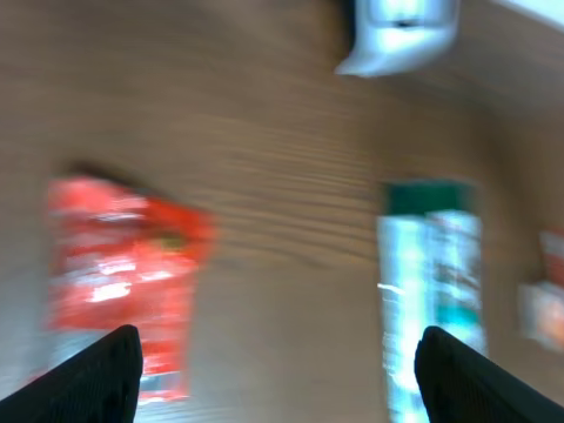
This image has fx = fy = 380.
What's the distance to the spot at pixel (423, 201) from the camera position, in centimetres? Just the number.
44
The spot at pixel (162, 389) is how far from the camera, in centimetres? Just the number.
29
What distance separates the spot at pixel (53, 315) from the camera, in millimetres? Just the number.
282
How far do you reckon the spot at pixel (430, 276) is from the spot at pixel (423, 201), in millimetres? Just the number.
86
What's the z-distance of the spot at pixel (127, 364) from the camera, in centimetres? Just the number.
9
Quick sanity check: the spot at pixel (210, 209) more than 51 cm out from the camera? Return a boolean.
false
